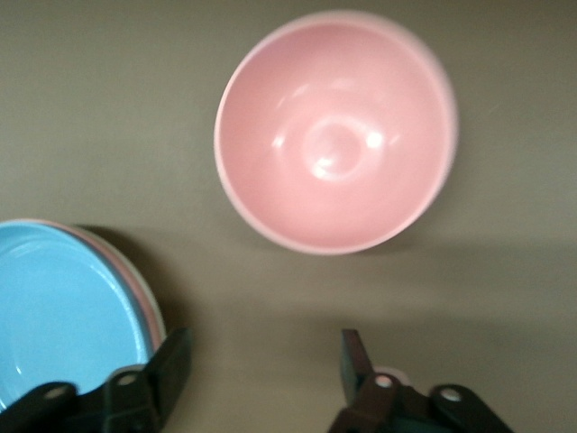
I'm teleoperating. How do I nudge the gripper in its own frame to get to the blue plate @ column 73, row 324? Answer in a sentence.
You'd move 0.157 m to the left, 0.035 m down and 0.102 m forward.

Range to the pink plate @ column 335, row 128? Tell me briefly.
Close to 0.241 m.

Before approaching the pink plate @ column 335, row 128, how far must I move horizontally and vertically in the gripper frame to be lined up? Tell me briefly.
Move 0.043 m to the right and 0.112 m up.

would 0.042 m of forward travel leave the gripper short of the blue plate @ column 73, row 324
yes

